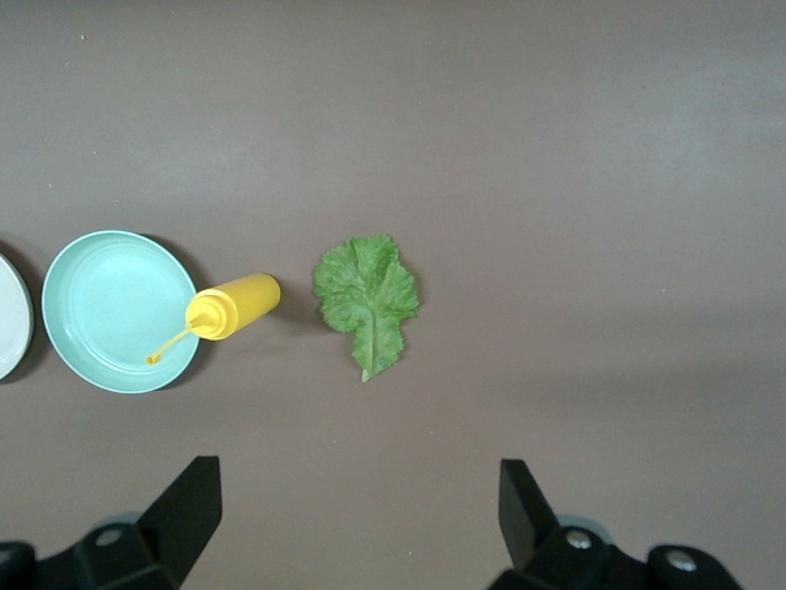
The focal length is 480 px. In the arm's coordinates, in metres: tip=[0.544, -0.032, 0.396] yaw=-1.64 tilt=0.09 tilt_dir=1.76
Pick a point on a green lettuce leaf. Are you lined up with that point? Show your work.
Green lettuce leaf: at (366, 291)
Going straight down, the gripper lands at: (413, 302)
Offset right in the image ≈ -0.053 m
Offset up in the image ≈ 0.012 m
Image right, in the arm's axes = (cos(yaw), sin(yaw)) = (cos(-1.64), sin(-1.64)) = (-0.069, -0.998)
Image up, in the arm's axes = (-sin(yaw), cos(yaw)) = (0.998, -0.069)
Move = offset right × image right + offset up × image up = -0.053 × (-0.069, -0.998) + 0.012 × (0.998, -0.069) = (0.016, 0.052) m
Goal = tip + move = (0.544, -0.032) + (0.016, 0.052) = (0.560, 0.020) m
Length of the move = √(0.016² + 0.052²) = 0.054 m
Lined up (within 0.02 m)? 0.054 ≥ 0.02, so no
